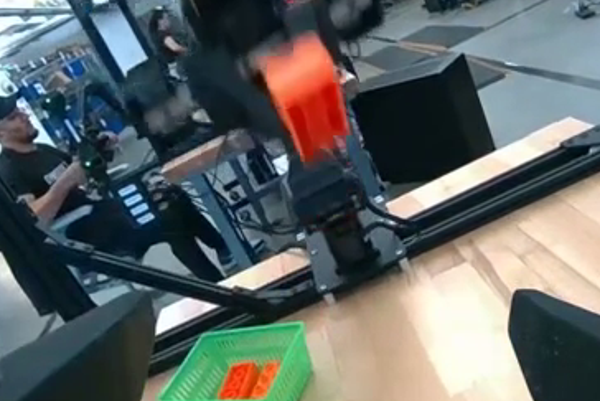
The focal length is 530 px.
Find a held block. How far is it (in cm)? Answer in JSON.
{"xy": [302, 98], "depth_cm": 28.9}
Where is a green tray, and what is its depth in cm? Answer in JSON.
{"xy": [239, 373], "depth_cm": 60.8}
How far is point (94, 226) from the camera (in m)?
1.997
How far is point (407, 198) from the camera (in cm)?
83.7
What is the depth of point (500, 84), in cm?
348.2
